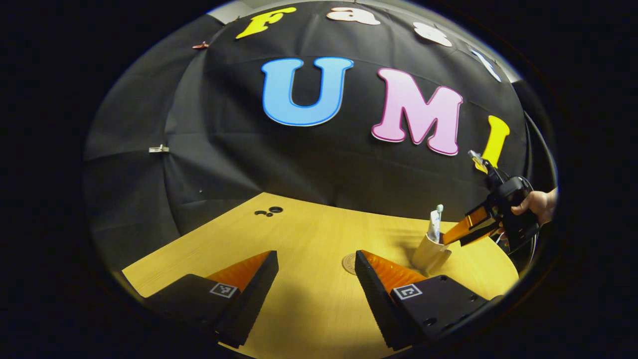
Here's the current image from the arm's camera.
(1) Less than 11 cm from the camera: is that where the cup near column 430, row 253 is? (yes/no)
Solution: no
